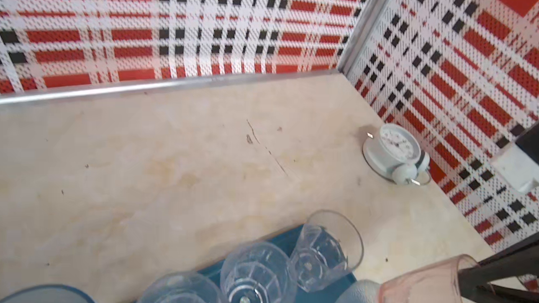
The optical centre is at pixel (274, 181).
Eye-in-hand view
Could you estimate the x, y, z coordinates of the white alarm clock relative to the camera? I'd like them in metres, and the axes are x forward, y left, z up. 0.582, -0.235, 0.053
